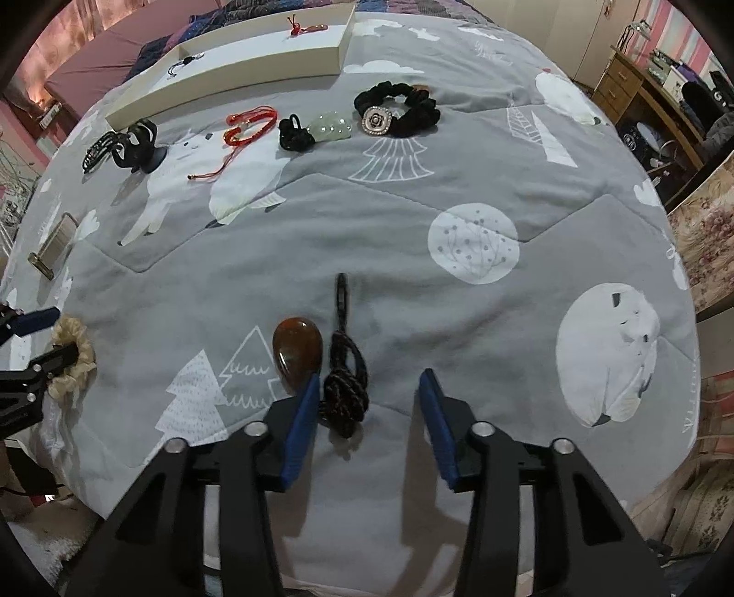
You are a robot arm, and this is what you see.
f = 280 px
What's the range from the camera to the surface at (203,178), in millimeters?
173
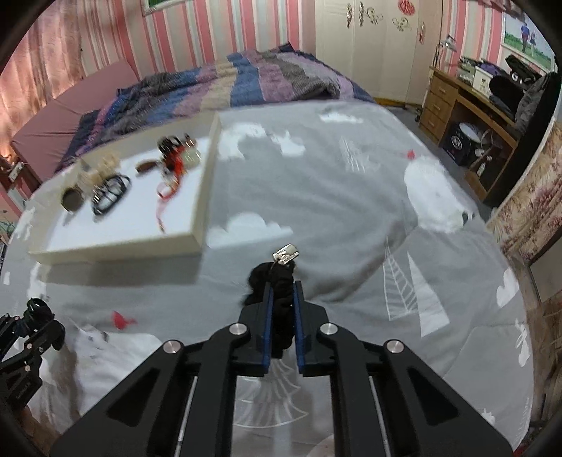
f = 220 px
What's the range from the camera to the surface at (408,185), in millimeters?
234
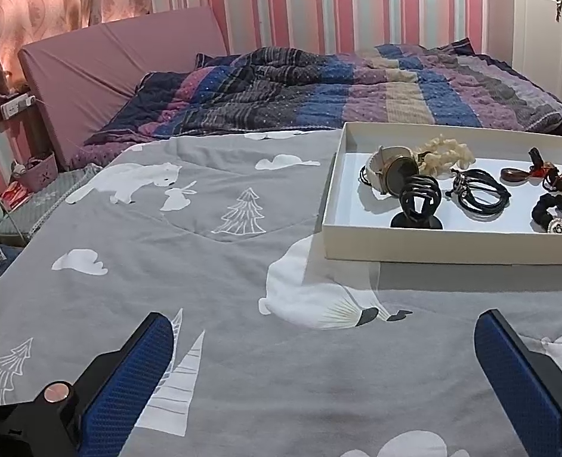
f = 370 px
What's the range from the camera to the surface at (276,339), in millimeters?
241
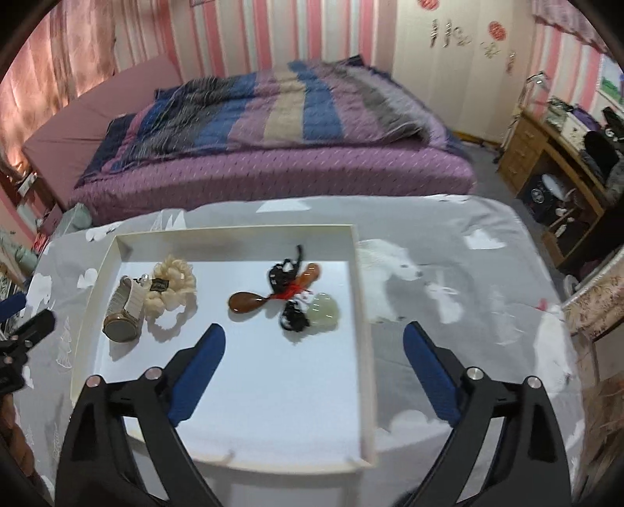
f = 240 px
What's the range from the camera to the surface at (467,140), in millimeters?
2019
